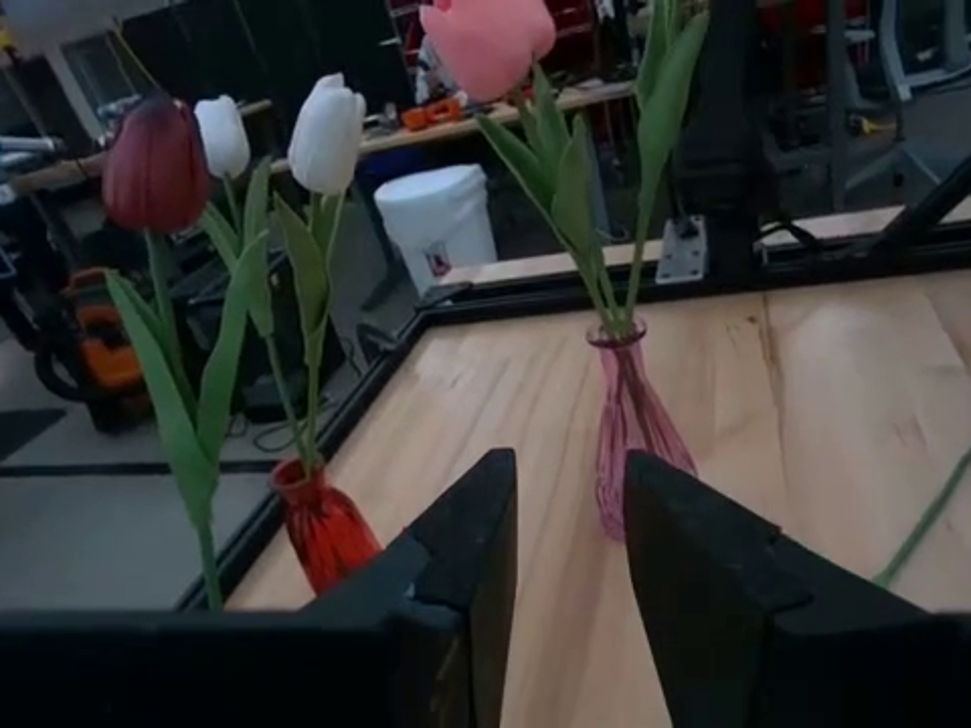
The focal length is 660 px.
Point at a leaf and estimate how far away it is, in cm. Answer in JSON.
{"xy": [253, 263], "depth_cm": 25.0}
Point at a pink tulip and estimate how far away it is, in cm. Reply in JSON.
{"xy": [490, 37], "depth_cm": 25.6}
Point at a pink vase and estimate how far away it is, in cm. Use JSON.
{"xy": [640, 427], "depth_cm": 39.5}
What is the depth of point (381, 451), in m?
0.597
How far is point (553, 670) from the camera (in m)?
0.362
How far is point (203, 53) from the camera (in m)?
3.815
